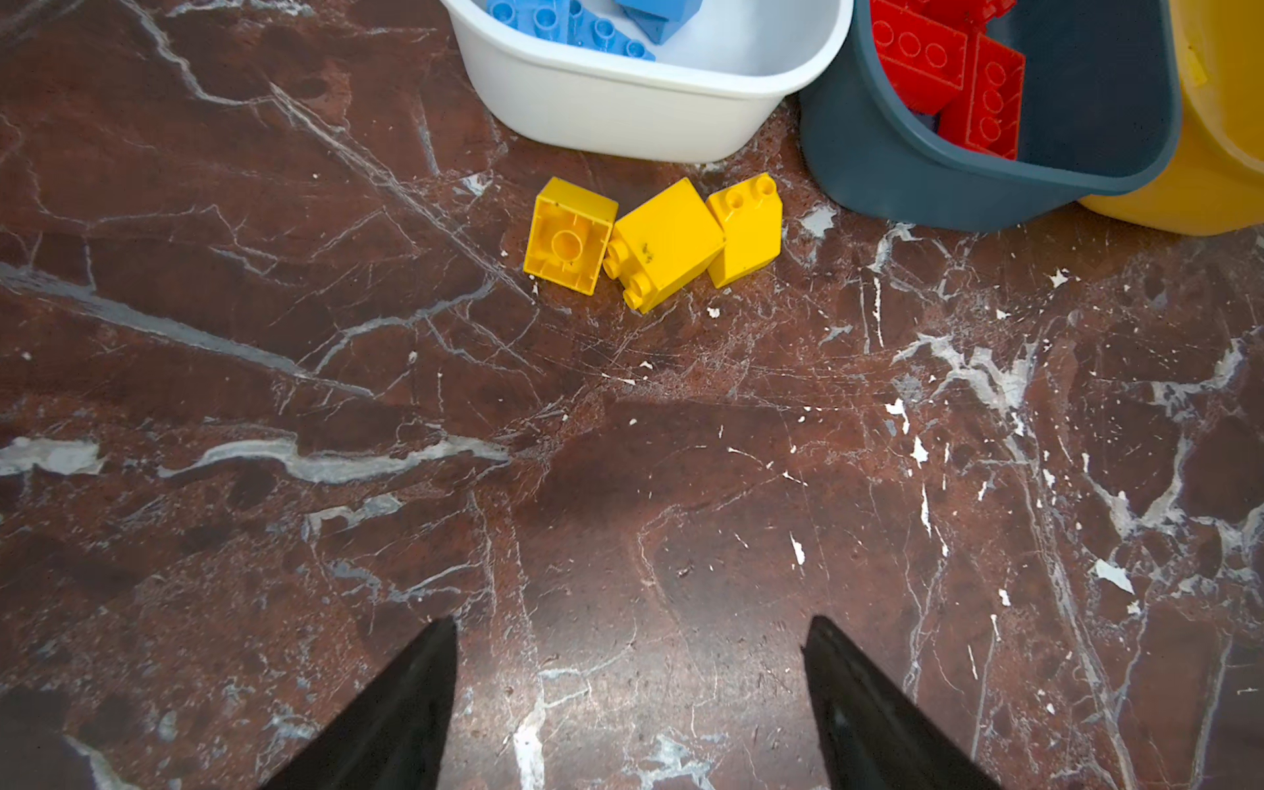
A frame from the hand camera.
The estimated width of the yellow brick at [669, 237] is 48 mm.
